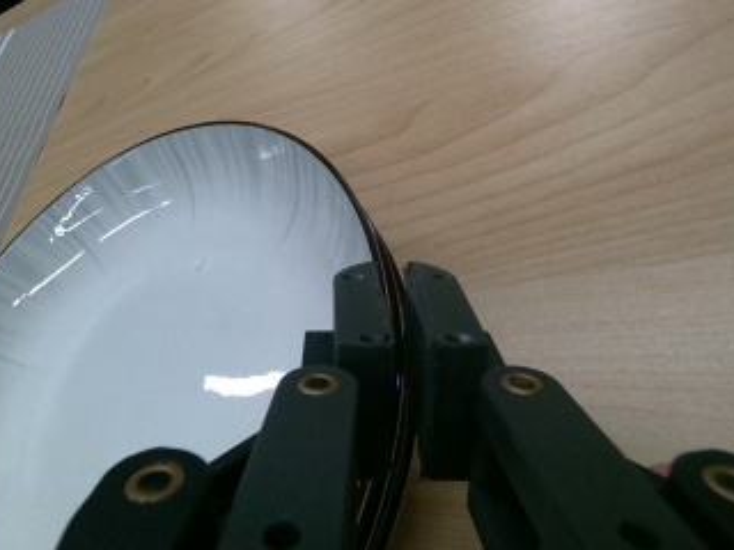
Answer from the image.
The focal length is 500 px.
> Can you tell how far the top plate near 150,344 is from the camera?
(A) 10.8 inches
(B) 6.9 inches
(B) 6.9 inches
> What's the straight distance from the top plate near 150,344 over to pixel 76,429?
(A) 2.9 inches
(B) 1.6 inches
(B) 1.6 inches
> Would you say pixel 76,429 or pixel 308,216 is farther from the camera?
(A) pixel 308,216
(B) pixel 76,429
(B) pixel 76,429
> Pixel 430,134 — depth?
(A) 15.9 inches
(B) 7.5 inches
(B) 7.5 inches
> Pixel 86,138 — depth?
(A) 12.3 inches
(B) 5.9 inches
(A) 12.3 inches
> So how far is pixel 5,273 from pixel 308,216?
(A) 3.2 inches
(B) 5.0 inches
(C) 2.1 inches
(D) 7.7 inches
(B) 5.0 inches
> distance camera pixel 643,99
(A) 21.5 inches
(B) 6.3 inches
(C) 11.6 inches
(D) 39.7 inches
(B) 6.3 inches
